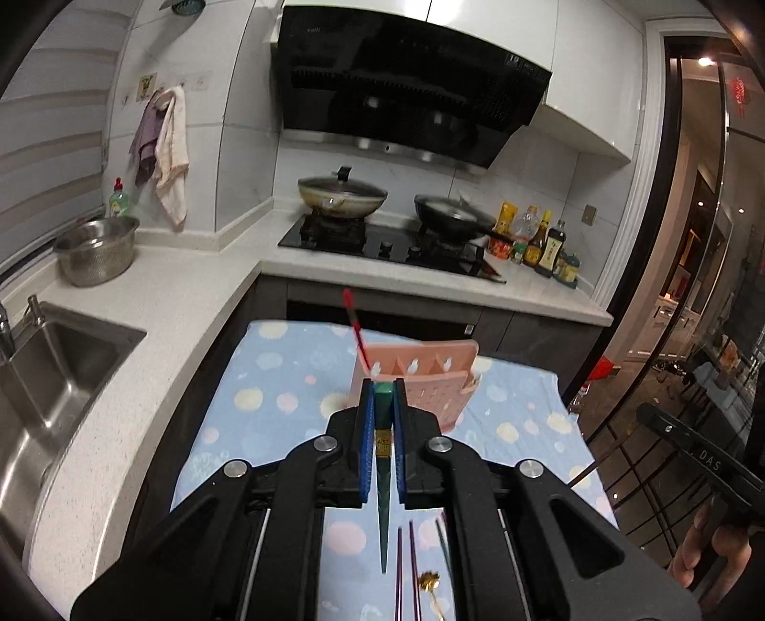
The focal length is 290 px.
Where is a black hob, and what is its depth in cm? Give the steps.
Location: (357, 238)
Edges: (292, 226), (484, 258)
Apparent span = √((484 - 292)² + (258 - 226)²) = 195 px
Physical span ≈ 71.6 cm
Depth = focal length × physical span / apparent span = 290 × 71.6 / 195 = 106.5 cm
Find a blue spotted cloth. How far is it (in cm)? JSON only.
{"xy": [285, 380], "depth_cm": 47.1}
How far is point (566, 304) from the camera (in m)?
0.943
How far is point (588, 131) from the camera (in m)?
0.762
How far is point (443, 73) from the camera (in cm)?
70.2
